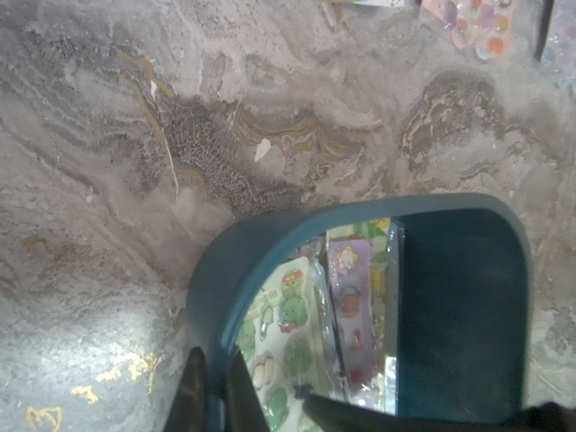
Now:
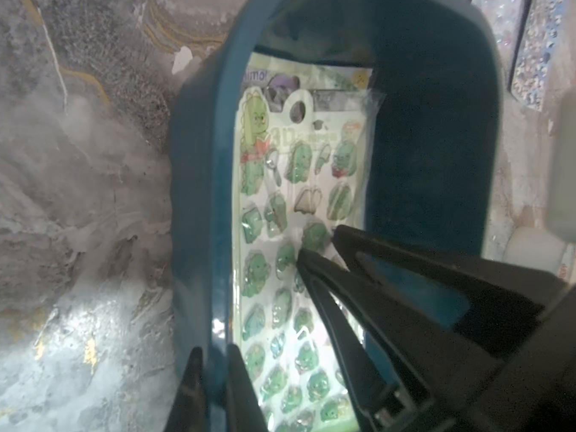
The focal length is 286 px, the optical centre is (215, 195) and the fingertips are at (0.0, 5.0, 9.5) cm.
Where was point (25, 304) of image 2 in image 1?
[142, 350]
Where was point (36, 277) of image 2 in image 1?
[150, 328]
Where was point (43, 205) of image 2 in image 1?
[158, 272]
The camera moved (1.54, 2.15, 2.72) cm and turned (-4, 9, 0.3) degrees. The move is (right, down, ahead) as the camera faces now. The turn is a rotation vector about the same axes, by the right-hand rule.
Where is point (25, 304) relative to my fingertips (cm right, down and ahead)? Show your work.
Same point in image 1: (142, 350)
Lens distortion: small
With the camera's turn undone = (142, 350) rotated by (4, -9, -0.3) degrees = (96, 333)
Parallax in x = 96 − 25 = 71 px
Pixels from centre = 96 − 215 = -119 px
Depth = (focal length × move right − pixels from centre × move ahead) / parallax = (286 × 1.54 − (-119) × 2.72) / 71 = (440.44 − (-323.68)) / 71 = 764.12 / 71 = 10.8 cm
Right of the camera ≈ -7.2 cm
Down from the camera ≈ 3.8 cm
From the fingertips = (right, down, depth) − fingertips = (-7.2, 3.8, 10.8) − (0.0, 5.0, 9.5) = (-7.2, -1.2, 1.3) cm
Would the fingertips close on that exact spot? no
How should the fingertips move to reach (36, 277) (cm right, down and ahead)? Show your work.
Same point in image 1: (150, 328)
Lens distortion: small
With the camera's turn undone = (150, 328) rotated by (4, -9, -0.3) degrees = (104, 311)
Parallax in x = 104 − 36 = 68 px
Pixels from centre = 104 − 215 = -111 px
Depth = (focal length × move right − pixels from centre × move ahead) / parallax = (286 × 1.54 − (-111) × 2.72) / 68 = (440.44 − (-301.92)) / 68 = 742.36 / 68 = 10.9 cm
Right of the camera ≈ -6.8 cm
Down from the camera ≈ 2.9 cm
From the fingertips = (right, down, depth) − fingertips = (-6.8, 2.9, 10.9) − (0.0, 5.0, 9.5) = (-6.8, -2.1, 1.4) cm
Would the fingertips close on that exact spot? no
